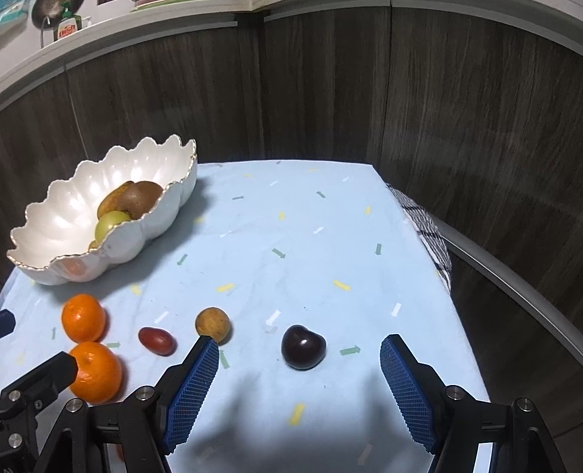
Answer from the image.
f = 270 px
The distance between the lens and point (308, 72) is 46 cm.
